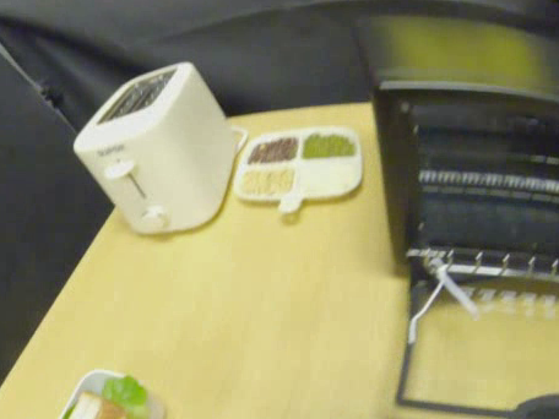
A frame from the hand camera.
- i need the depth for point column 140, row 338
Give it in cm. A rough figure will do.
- 41 cm from the camera.
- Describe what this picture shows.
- A white toaster, a divided white dish holding dark, green and pale grains or beans, a small container of food and a black appliance with an open front sit on a light tabletop, with dark fabric behind.
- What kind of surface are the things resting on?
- They are on a light yellowish, wood-coloured tabletop.
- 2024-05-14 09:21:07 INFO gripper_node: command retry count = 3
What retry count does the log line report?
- 3 retries
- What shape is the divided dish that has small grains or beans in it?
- It is roughly a rectangle with rounded corners and a small tab sticking out of one side.
